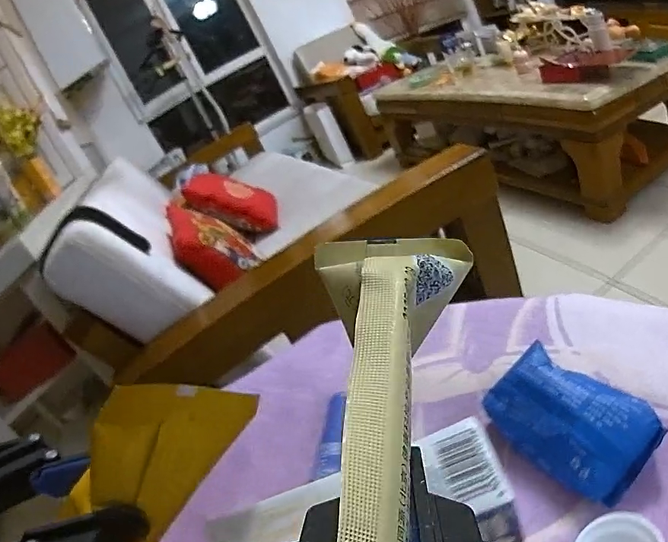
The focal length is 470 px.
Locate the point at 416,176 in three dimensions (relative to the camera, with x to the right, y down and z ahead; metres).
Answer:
(0.166, -0.198, 0.954)

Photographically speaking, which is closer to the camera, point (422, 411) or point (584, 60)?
point (422, 411)

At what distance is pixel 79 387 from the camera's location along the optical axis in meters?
1.366

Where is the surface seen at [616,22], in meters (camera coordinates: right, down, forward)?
(1.122, -1.118, 1.525)

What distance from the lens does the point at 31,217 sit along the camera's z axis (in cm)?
143.4

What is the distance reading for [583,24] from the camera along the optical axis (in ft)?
5.231

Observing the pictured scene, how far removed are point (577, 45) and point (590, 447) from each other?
6.338 feet

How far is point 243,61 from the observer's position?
3363mm

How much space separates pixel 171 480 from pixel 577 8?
7.515ft

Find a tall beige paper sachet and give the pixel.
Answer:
[378, 455]

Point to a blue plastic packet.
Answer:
(572, 432)

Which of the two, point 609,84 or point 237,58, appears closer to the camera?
point 609,84

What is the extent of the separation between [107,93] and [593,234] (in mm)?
3143

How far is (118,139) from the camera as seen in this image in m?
3.068

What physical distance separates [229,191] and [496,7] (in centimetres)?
344.7

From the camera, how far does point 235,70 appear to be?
3.368 m

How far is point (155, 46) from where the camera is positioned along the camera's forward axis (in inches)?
120.46

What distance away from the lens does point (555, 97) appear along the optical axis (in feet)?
4.506

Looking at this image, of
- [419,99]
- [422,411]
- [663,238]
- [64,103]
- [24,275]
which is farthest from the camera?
[64,103]
